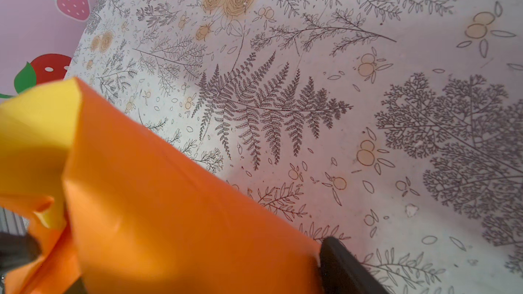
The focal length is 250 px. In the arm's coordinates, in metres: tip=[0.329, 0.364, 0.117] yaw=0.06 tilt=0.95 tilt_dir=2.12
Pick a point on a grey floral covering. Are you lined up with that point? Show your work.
Grey floral covering: pixel (344, 47)
Spot straight below the gripper: (309, 232)
Gap right in the image ≈ 0.042 m
Gap up in the image ≈ 0.130 m
Image right, in the arm's axes = (cos(yaw), sin(yaw)) = (cos(0.06), sin(0.06)) = (0.998, 0.060)
Image up, in the arm's axes = (-sin(yaw), cos(yaw)) = (-0.060, 0.998)
Move = gap right × image right + gap up × image up = 0.042 × (0.998, 0.060) + 0.130 × (-0.060, 0.998) = (0.034, 0.132) m
Target = tip + move = (0.329, 0.364) + (0.034, 0.132) = (0.363, 0.496) m
Distance to move = √(0.034² + 0.132²) = 0.136 m
Lined up (within 0.02 m)? 0.136 ≥ 0.02, so no
